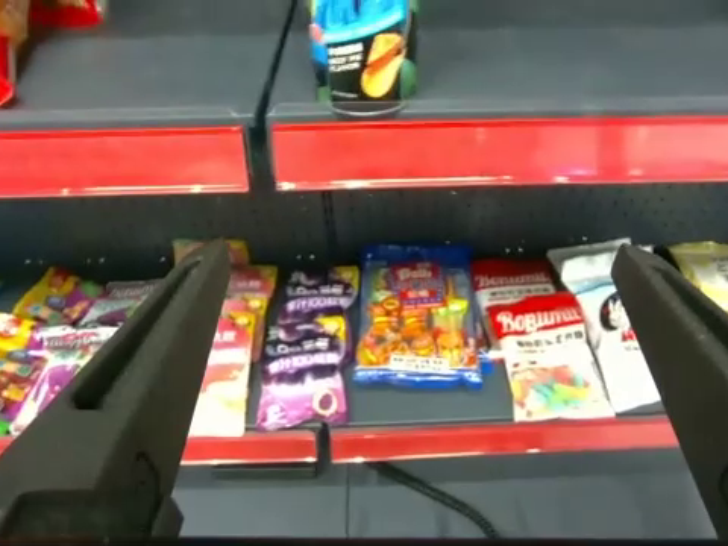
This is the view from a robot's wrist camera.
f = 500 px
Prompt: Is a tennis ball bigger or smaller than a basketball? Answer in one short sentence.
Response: A tennis ball is smaller than a basketball.

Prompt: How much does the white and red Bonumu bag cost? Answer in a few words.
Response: Can't tell from the photo.

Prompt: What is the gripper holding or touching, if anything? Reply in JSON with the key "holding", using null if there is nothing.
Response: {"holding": null}

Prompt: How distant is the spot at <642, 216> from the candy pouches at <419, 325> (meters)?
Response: 0.395 meters

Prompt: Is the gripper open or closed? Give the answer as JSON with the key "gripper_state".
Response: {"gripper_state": "open"}

